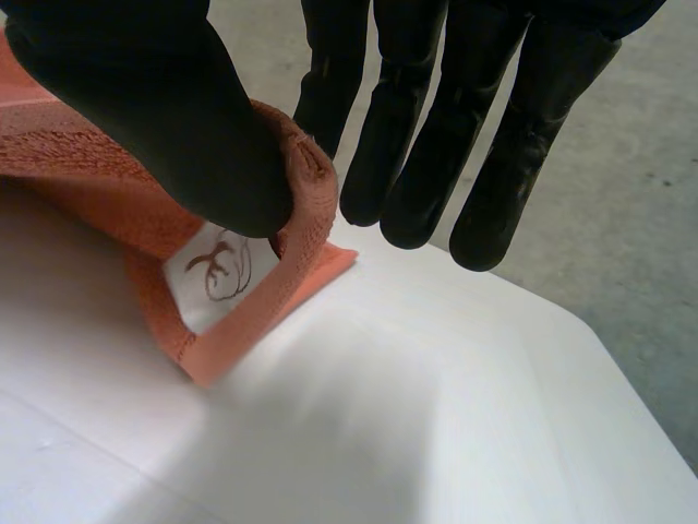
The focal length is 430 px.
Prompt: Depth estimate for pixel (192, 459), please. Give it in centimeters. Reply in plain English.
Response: The camera is 16 cm from pixel (192, 459).

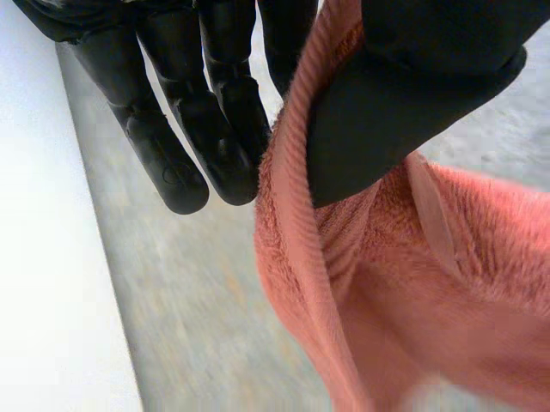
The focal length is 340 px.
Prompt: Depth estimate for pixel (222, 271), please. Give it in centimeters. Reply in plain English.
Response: The camera is 65 cm from pixel (222, 271).

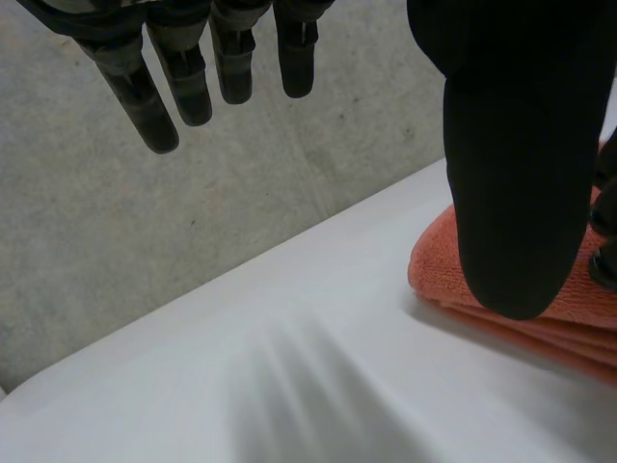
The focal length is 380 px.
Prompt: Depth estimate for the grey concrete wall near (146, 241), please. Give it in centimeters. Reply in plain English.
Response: The camera is 60 cm from the grey concrete wall near (146, 241).

